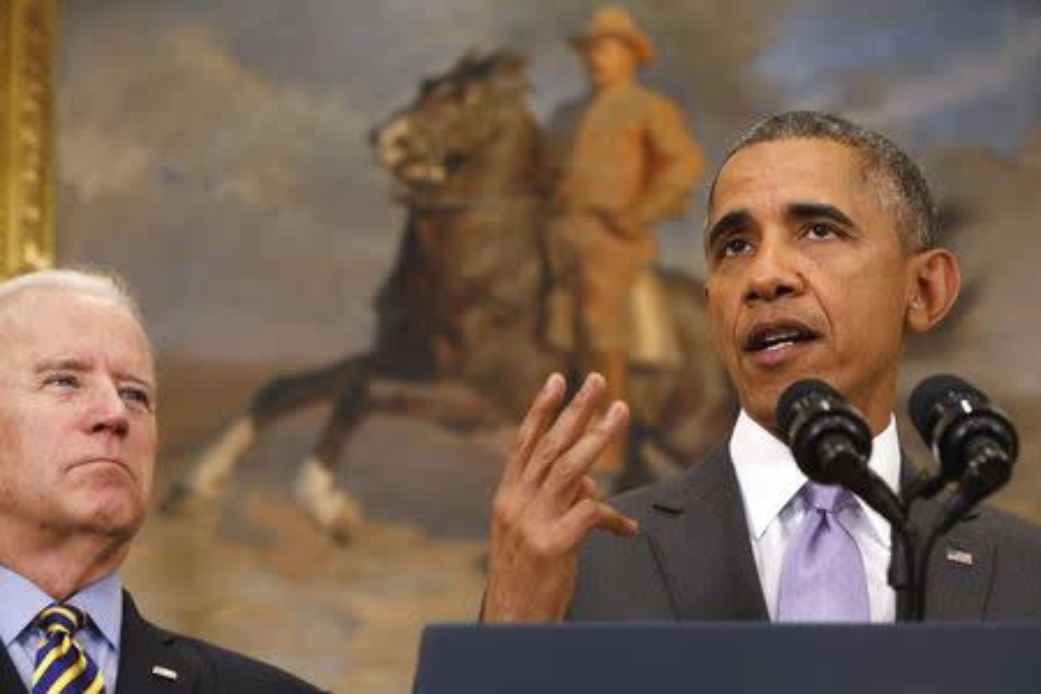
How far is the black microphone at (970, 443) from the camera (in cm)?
441.0
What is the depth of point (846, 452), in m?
4.387
